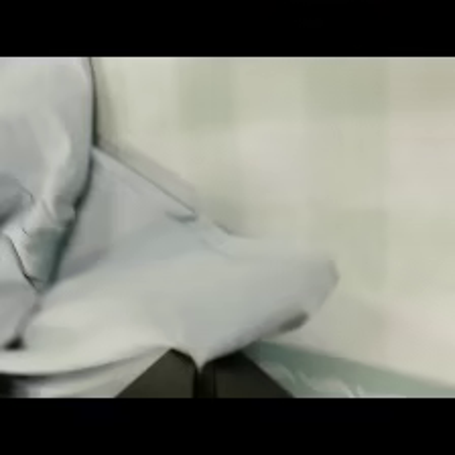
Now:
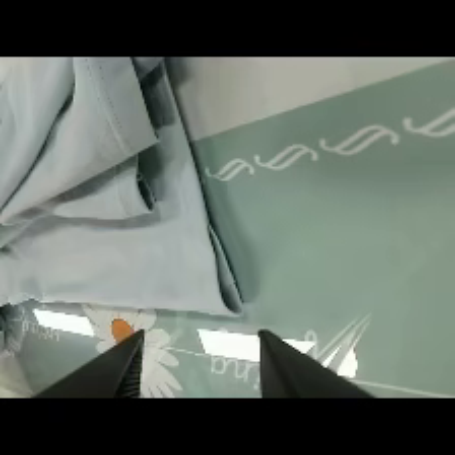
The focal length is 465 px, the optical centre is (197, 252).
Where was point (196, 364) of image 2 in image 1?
out of view
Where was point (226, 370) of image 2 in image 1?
out of view
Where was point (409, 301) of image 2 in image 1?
out of view
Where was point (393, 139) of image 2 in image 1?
out of view
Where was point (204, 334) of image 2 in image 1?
out of view
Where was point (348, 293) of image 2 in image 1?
out of view
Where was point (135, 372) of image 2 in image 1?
on the gripper
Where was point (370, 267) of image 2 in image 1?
out of view
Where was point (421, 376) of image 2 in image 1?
out of view
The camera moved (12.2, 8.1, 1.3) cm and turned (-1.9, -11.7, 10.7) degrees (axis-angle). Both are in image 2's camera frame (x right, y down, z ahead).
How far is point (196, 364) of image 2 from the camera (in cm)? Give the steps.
Match in image 1: out of view, so can't triangulate
Estimated depth ≈ 33.8 cm
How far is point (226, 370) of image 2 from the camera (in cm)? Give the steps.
Match in image 1: out of view, so can't triangulate
Estimated depth ≈ 31.6 cm
